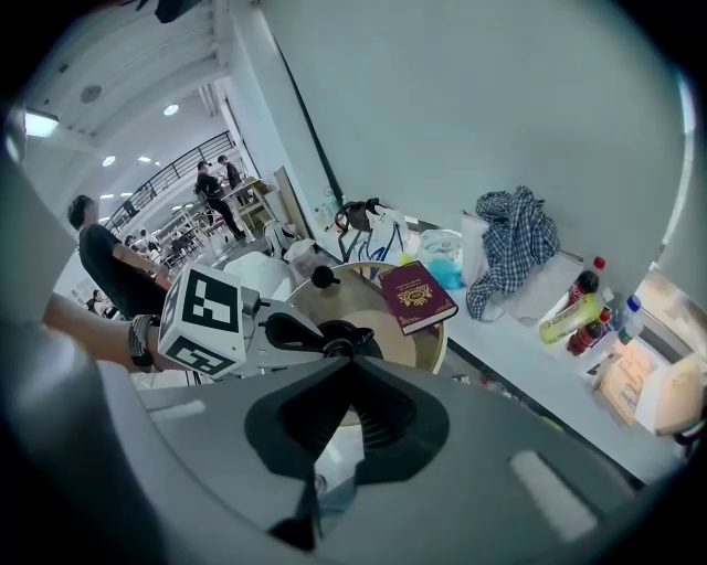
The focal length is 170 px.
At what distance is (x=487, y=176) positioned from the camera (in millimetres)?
375

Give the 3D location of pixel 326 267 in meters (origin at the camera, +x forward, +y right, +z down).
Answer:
(0.659, -0.110, -0.042)

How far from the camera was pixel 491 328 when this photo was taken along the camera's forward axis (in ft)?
1.39

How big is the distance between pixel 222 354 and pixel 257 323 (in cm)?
7.6

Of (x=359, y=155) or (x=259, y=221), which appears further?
(x=259, y=221)

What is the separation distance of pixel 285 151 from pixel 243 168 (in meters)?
6.05

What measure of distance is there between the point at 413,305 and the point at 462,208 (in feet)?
1.34

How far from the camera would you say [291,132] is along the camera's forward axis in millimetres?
989

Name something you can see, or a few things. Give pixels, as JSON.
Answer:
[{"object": "white counter", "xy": [552, 363]}, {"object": "checked cloth", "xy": [509, 248]}]

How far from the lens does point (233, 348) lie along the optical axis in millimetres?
120

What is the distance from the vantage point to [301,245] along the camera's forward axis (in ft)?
4.90

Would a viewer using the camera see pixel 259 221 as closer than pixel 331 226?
No

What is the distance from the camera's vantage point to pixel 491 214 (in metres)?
0.37

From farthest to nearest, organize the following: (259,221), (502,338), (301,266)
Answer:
(259,221)
(301,266)
(502,338)

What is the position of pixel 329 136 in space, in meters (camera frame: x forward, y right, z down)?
(0.924, -0.164, -0.960)

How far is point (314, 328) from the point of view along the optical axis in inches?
9.80

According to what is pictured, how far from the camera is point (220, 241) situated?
8.829 feet

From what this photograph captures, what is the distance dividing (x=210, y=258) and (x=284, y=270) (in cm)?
275.0
